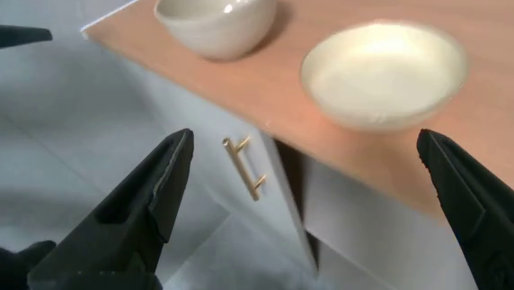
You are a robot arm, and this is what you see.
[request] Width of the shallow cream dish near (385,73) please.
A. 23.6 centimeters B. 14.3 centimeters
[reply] B
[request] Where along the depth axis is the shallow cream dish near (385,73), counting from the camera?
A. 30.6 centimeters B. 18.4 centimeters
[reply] A
